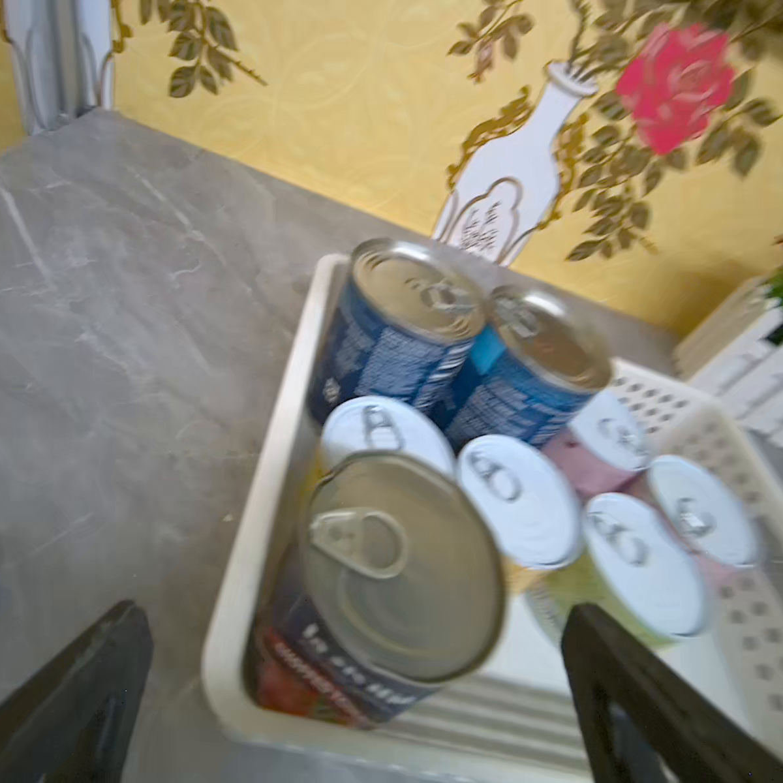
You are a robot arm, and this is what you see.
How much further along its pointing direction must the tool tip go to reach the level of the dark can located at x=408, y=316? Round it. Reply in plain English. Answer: Approx. 6 in.
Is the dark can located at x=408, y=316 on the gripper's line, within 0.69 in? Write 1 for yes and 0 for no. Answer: 0
